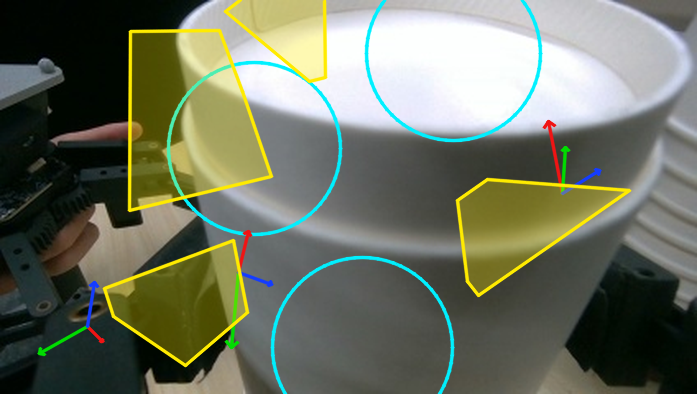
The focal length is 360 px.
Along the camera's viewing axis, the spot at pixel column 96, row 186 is 19.8 cm out.
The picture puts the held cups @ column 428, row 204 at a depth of 4.2 cm.
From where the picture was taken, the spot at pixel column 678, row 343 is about 6.2 cm away.
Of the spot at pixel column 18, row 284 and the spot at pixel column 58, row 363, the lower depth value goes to the spot at pixel column 58, row 363.
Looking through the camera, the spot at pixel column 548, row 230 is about 4.6 cm away.
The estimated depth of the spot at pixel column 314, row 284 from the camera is 5.1 cm.
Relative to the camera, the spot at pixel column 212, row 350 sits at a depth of 7.4 cm.
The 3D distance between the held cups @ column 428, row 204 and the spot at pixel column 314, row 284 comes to 2.0 cm.
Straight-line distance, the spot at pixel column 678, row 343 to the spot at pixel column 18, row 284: 21.4 cm.
